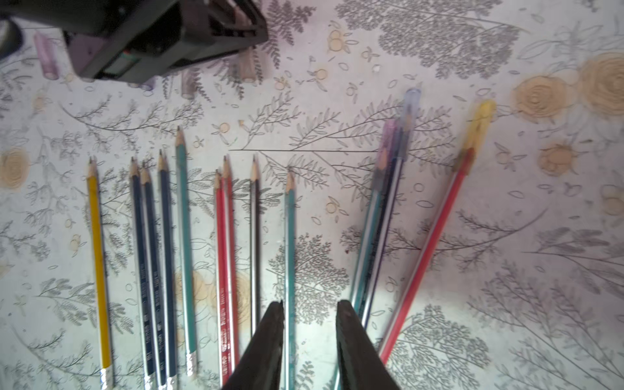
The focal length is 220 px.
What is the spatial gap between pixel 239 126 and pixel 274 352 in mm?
153

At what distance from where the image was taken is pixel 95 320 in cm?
19.1

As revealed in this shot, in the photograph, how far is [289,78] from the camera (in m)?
0.177

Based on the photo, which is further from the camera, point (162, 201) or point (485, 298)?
point (162, 201)

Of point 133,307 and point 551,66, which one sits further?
point 133,307

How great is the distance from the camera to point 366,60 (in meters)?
0.167

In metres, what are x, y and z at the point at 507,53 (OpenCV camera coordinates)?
(0.138, -0.089, 0.151)

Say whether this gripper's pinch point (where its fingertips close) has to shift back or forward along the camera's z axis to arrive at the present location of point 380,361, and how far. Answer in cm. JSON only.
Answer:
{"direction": "back", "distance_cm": 3.1}

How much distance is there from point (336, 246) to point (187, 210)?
124 millimetres

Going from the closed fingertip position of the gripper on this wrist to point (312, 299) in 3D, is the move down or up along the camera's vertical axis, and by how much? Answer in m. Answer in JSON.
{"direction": "down", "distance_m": 0.022}

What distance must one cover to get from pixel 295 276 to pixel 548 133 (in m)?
0.193

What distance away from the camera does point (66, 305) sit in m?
0.197

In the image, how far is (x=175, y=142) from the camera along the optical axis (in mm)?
183

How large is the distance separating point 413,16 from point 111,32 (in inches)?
7.37

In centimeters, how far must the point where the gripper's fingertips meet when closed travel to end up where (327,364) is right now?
8.8

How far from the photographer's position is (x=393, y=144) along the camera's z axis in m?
0.151

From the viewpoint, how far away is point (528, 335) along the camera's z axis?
5.34 inches

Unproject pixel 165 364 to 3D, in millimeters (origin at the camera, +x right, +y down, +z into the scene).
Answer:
(-110, 124, 169)

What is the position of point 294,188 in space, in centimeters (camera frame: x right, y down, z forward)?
(-1.0, -0.3, 16.9)

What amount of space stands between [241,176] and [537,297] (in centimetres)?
21.4

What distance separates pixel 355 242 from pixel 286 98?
0.117 metres

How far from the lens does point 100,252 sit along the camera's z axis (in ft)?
0.626

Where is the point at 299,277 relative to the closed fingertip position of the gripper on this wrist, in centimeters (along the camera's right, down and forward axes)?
(-0.7, 0.9, 6.8)

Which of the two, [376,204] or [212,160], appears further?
[212,160]

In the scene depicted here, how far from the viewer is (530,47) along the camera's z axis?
14.9 cm
